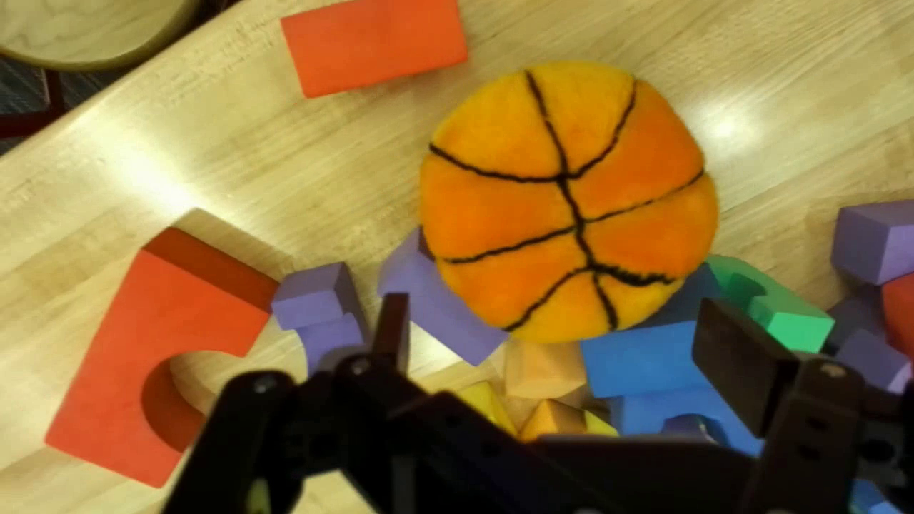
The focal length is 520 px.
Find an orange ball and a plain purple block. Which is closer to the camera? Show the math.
Orange ball: pixel (569, 198), depth ≈ 20.7 cm
Plain purple block: pixel (443, 315), depth ≈ 28.8 cm
Comparison: 20.7 < 28.8
Closer to the camera: orange ball
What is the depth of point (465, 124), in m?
0.224
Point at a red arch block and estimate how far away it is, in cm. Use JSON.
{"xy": [191, 298], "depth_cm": 28.1}
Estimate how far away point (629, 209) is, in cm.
20.9
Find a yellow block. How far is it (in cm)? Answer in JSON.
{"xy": [544, 366], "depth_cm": 29.5}
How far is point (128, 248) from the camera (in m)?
0.308
